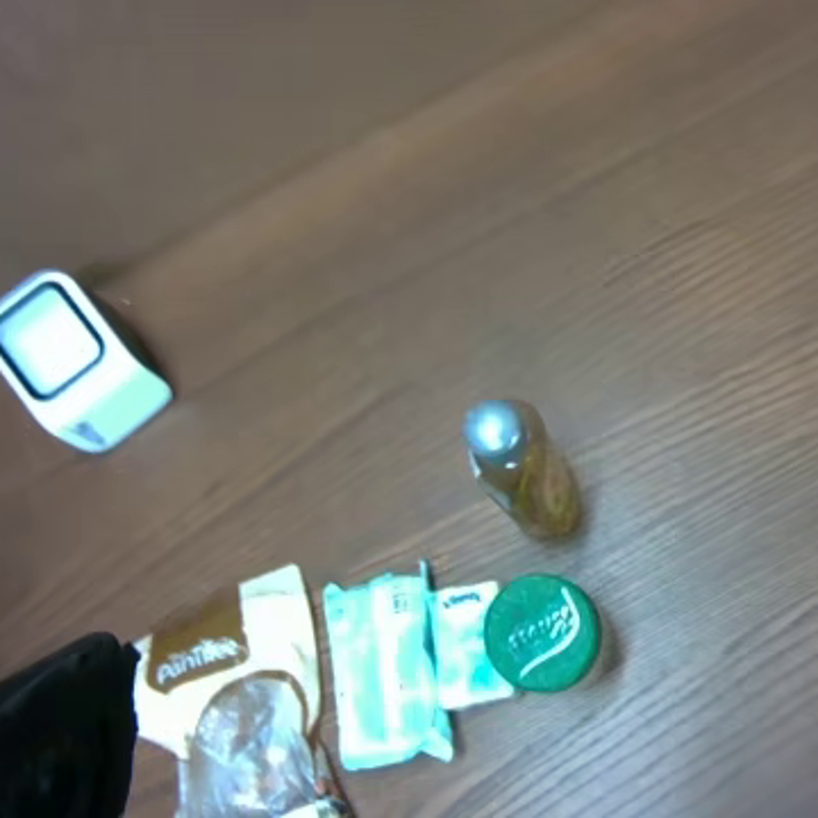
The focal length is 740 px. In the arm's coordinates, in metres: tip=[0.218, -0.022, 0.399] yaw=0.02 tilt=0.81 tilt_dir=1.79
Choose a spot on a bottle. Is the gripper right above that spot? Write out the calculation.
Bottle: pixel (521, 469)
Where the gripper would land: (656, 686)
Error right in the image ≈ -0.061 m
Error up in the image ≈ 0.110 m
Image right, in the arm's axes = (cos(yaw), sin(yaw)) = (cos(0.02), sin(0.02)) = (1.000, 0.020)
Image up, in the arm's axes = (-sin(yaw), cos(yaw)) = (-0.020, 1.000)
Move = error right × image right + error up × image up = -0.061 × (1.000, 0.020) + 0.110 × (-0.020, 1.000) = (-0.063, 0.109) m
New position = tip + move = (0.218, -0.022) + (-0.063, 0.109) = (0.155, 0.087) m
Distance to move = √((-0.063)² + 0.109²) = 0.126 m
Lined up (within 0.02 m)? 0.126 ≥ 0.02, so no
